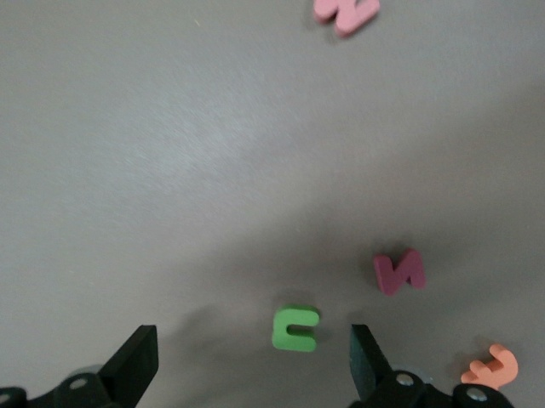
Which side of the maroon letter at (399, 272), right or left in the camera view, faces away from the green letter at (282, 330)?
a) left
b) right
=> b
If this photo were printed across a two-page spread, which page would the maroon letter at (399, 272) be on, right or left?
a) left
b) right
=> b
